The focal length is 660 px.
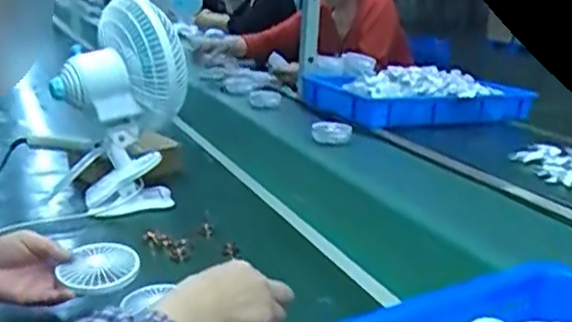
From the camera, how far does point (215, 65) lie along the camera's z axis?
253.7 centimetres

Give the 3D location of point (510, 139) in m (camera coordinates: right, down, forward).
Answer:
(0.603, -0.058, 1.773)

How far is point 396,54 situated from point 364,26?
174 millimetres

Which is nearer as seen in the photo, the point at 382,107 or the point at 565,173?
the point at 565,173

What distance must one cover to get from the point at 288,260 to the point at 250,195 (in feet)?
0.492

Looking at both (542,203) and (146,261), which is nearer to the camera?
(146,261)

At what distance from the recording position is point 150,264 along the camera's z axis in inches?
35.72

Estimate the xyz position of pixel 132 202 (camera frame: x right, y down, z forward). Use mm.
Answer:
(-249, 66, 1059)

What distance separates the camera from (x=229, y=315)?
0.572 metres

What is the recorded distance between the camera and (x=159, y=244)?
3.022 feet

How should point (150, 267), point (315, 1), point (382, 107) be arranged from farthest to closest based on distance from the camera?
1. point (315, 1)
2. point (382, 107)
3. point (150, 267)

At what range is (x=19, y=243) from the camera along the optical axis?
0.704 metres

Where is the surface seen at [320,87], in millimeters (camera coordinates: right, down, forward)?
(91, -196, 1740)

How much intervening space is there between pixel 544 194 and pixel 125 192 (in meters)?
0.750

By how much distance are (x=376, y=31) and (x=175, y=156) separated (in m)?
1.024

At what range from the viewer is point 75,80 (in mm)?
1028

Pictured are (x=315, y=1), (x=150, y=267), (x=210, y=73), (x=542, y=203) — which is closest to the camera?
(x=150, y=267)

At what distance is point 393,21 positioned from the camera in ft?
7.047

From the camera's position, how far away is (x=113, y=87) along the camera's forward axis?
1095 mm

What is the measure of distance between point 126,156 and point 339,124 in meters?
0.600

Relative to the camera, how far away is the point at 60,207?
1.142 metres

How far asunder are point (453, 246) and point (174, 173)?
747 millimetres

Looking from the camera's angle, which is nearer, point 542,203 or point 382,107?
point 542,203
